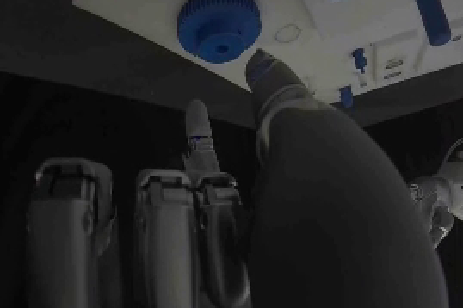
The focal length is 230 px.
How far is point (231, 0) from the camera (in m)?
0.13
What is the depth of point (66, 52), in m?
0.15
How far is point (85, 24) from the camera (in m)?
0.14
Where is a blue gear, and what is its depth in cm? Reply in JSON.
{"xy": [219, 21], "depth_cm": 13.8}
